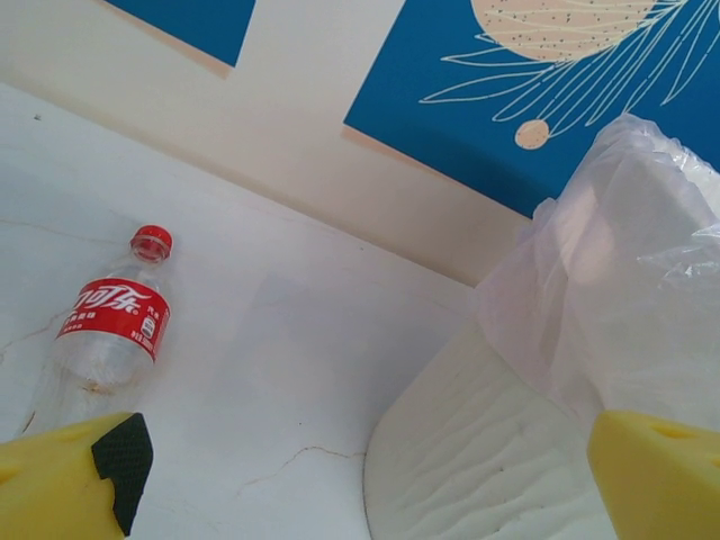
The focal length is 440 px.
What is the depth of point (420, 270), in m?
0.59
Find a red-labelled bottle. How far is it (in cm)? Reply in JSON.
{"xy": [104, 353], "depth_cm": 27.7}
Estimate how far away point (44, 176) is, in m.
0.41
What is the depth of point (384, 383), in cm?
43.2
